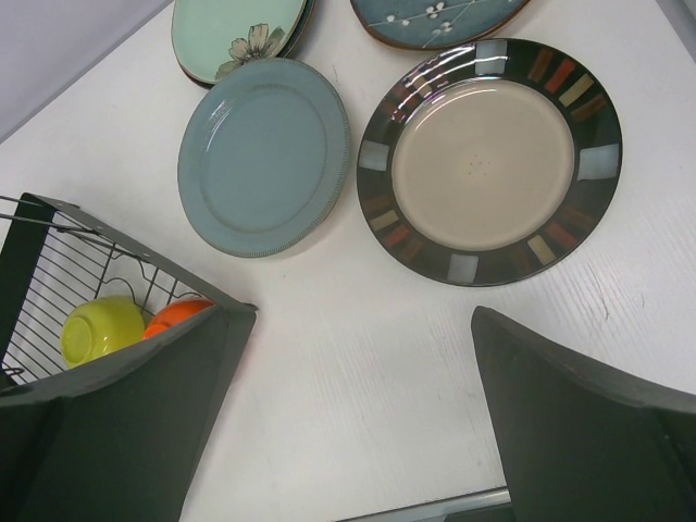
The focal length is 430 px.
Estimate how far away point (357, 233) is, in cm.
44.8
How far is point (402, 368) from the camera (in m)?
0.416
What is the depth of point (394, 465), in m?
0.411
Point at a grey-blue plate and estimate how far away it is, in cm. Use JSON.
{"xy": [264, 152], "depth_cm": 47.8}
